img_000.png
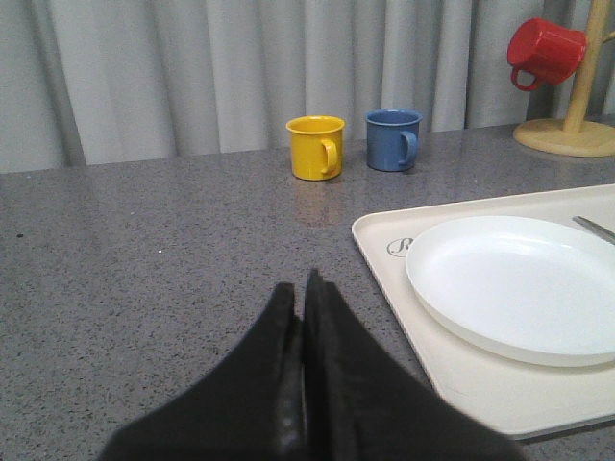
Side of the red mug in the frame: right.
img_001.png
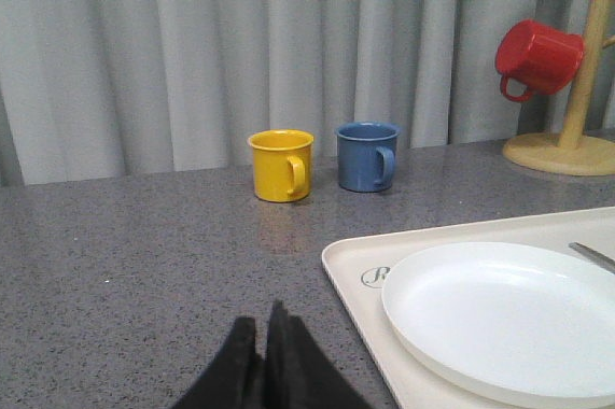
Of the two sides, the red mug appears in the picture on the right.
